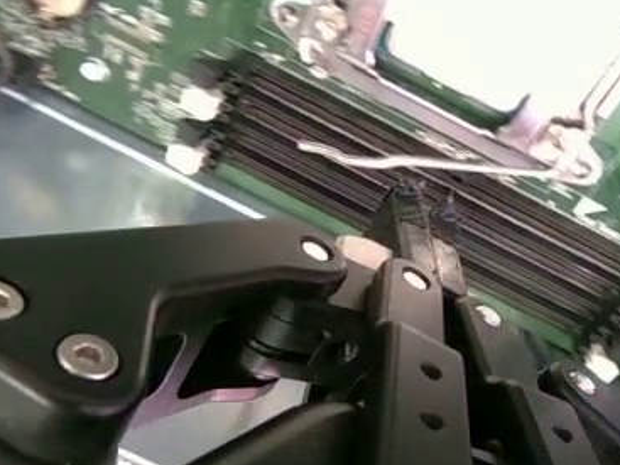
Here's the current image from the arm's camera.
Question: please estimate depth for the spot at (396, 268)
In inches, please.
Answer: approx. 4.6 inches

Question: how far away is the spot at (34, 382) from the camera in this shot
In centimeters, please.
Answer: approx. 6.7 centimeters

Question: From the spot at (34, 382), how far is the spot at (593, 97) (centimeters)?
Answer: approx. 15.5 centimeters

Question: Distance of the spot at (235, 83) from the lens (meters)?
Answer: approx. 0.194 meters

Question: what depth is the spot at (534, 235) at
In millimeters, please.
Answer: approx. 204 millimeters

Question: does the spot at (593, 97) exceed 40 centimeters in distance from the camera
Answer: no

